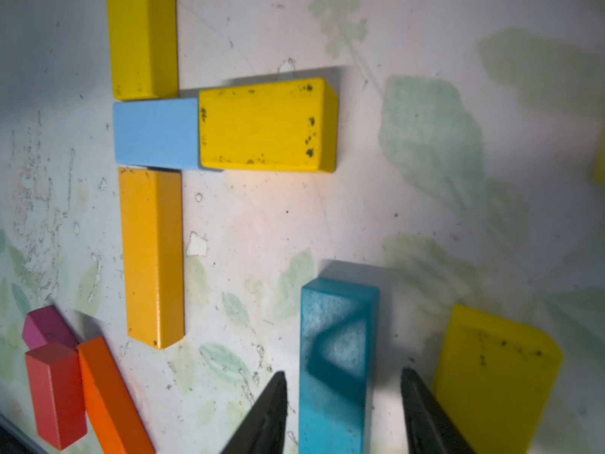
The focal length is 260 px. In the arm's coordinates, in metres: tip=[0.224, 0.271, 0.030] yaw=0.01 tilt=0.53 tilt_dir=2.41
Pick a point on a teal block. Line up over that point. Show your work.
Teal block: at (340, 306)
Where the gripper would land: (340, 373)
Gap right in the image ≈ -0.001 m
Gap up in the image ≈ 0.025 m
Image right, in the arm's axes = (cos(yaw), sin(yaw)) = (cos(0.01), sin(0.01)) = (1.000, 0.010)
Image up, in the arm's axes = (-sin(yaw), cos(yaw)) = (-0.010, 1.000)
Move = gap right × image right + gap up × image up = -0.001 × (1.000, 0.010) + 0.025 × (-0.010, 1.000) = (-0.001, 0.025) m
Target = tip + move = (0.224, 0.271) + (-0.001, 0.025) = (0.223, 0.296) m
Length of the move = √((-0.001)² + 0.025²) = 0.025 m
Lined up before moving (within 0.02 m)? 0.025 ≥ 0.02, so no
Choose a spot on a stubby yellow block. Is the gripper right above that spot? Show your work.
Stubby yellow block: at (267, 126)
Where the gripper would land: (340, 373)
Gap right in the image ≈ -0.030 m
Gap up in the image ≈ 0.087 m
Image right, in the arm's axes = (cos(yaw), sin(yaw)) = (cos(0.01), sin(0.01)) = (1.000, 0.010)
Image up, in the arm's axes = (-sin(yaw), cos(yaw)) = (-0.010, 1.000)
Move = gap right × image right + gap up × image up = -0.030 × (1.000, 0.010) + 0.087 × (-0.010, 1.000) = (-0.031, 0.087) m
Target = tip + move = (0.224, 0.271) + (-0.031, 0.087) = (0.193, 0.358) m
Length of the move = √((-0.031)² + 0.087²) = 0.092 m
Lined up (within 0.02 m)? 0.092 ≥ 0.02, so no
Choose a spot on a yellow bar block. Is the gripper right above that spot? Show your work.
Yellow bar block: at (143, 44)
Where the gripper would land: (340, 373)
Gap right in the image ≈ -0.098 m
Gap up in the image ≈ 0.127 m
Image right, in the arm's axes = (cos(yaw), sin(yaw)) = (cos(0.01), sin(0.01)) = (1.000, 0.010)
Image up, in the arm's axes = (-sin(yaw), cos(yaw)) = (-0.010, 1.000)
Move = gap right × image right + gap up × image up = -0.098 × (1.000, 0.010) + 0.127 × (-0.010, 1.000) = (-0.099, 0.126) m
Target = tip + move = (0.224, 0.271) + (-0.099, 0.126) = (0.125, 0.397) m
Length of the move = √((-0.099)² + 0.126²) = 0.160 m
Lined up (within 0.02 m)? 0.160 ≥ 0.02, so no
